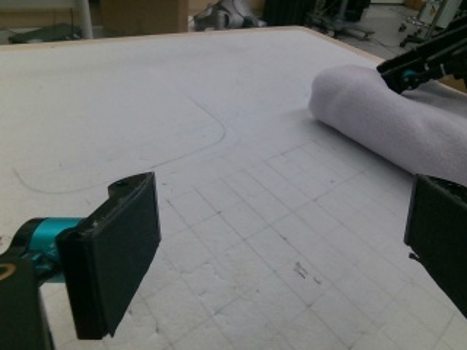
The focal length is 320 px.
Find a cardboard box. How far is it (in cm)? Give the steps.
Position in the image: (133, 18)
Opposite edges: (102, 18), (187, 18)
Span in pixels = 187 - 102 = 85 px
Real span ≈ 55.0 cm
Depth = focal length * real span / span in pixels = 320 * 55.0 / 85 = 207.1 cm
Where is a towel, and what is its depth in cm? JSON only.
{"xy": [441, 133], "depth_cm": 21.3}
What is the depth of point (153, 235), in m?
0.093
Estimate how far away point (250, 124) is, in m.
0.270
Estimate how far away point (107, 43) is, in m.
0.363
